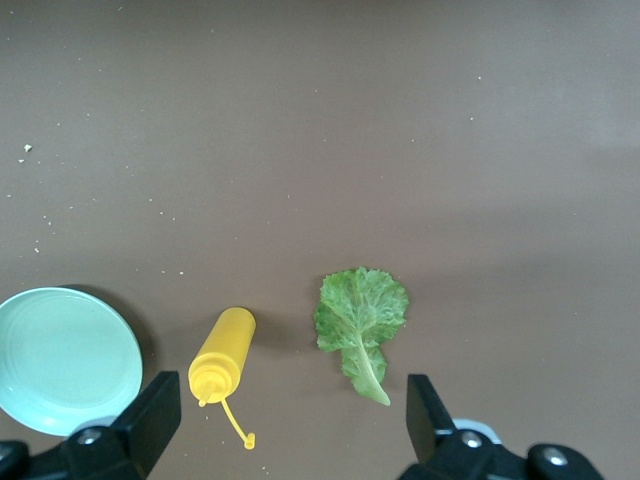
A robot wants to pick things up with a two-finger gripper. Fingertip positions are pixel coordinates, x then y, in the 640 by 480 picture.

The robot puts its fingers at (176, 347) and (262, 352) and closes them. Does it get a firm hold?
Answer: No

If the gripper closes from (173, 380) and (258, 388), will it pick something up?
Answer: Yes

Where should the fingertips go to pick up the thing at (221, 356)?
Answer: [[188, 402], [254, 355]]

